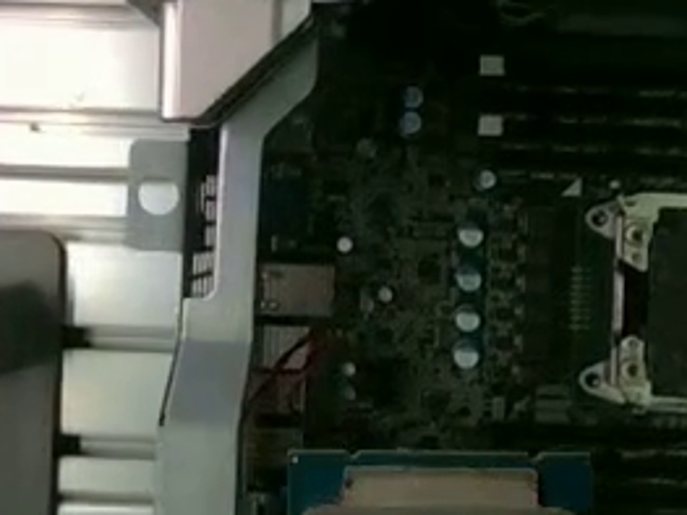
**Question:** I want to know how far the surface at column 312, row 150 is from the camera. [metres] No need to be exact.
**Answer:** 0.36 m.

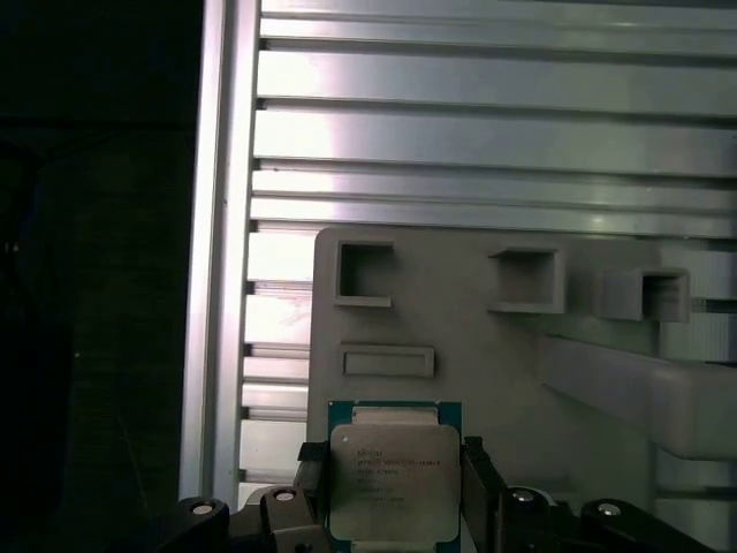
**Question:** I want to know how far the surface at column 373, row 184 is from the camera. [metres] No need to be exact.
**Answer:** 0.30 m.

